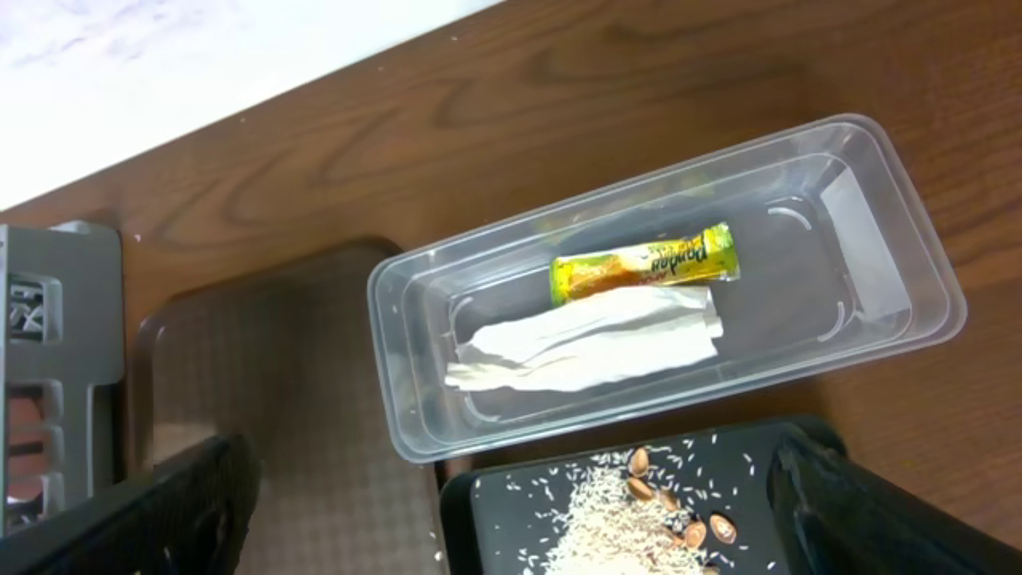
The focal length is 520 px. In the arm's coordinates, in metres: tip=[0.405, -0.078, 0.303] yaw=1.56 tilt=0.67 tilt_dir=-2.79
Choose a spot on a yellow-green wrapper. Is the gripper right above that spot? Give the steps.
Yellow-green wrapper: pixel (693, 257)
Spot straight below the gripper: (616, 412)
Error right in the picture ≈ 0.057 m
Error up in the picture ≈ 0.107 m
Picture right, in the arm's axes = (cos(yaw), sin(yaw)) = (cos(1.56), sin(1.56)) = (0.011, 1.000)
Picture up, in the arm's axes = (-sin(yaw), cos(yaw)) = (-1.000, 0.011)
Move = error right × picture right + error up × picture up = 0.057 × (0.011, 1.000) + 0.107 × (-1.000, 0.011) = (-0.106, 0.058) m
Goal = tip + move = (0.405, -0.078) + (-0.106, 0.058) = (0.299, -0.020) m
Distance to move = √((-0.106)² + 0.058²) = 0.121 m
Lined up (within 0.02 m)? 0.121 ≥ 0.02, so no
